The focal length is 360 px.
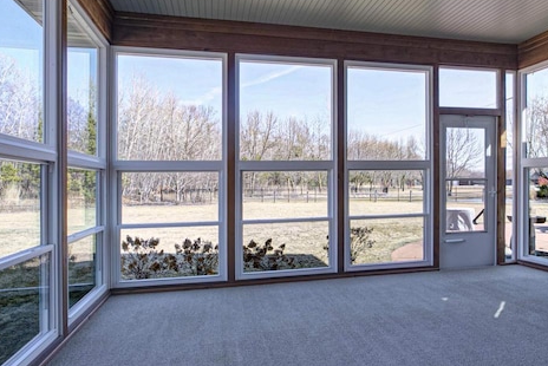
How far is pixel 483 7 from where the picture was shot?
4.09m

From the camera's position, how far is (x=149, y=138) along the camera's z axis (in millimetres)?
4385

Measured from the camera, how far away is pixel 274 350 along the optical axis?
2.79 metres

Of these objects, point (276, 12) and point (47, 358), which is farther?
point (276, 12)

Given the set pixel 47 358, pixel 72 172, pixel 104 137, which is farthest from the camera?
pixel 104 137

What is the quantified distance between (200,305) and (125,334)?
855 millimetres

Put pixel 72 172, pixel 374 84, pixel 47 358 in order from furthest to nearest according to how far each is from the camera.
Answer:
pixel 374 84 → pixel 72 172 → pixel 47 358

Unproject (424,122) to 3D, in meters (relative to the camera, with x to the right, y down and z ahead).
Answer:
(2.17, -0.88, 5.14)

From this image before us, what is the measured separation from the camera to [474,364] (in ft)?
8.14

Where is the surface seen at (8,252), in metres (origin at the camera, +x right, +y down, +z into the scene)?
(-1.64, 0.43, 2.34)

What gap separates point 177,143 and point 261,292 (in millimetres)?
2027

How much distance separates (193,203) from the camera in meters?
4.48

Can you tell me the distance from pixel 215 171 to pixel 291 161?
0.97m

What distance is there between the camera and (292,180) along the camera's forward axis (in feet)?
15.6

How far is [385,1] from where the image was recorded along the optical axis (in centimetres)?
398

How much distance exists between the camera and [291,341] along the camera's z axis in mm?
2916

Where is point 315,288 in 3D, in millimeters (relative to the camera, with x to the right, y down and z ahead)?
(506, 1260, 4353)

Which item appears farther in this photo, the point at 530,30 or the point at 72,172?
the point at 530,30

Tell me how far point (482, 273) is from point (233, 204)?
3.50 meters

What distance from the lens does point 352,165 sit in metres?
4.89

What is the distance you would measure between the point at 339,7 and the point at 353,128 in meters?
1.52

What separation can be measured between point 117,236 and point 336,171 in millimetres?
2799

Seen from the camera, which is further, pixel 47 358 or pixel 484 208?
pixel 484 208
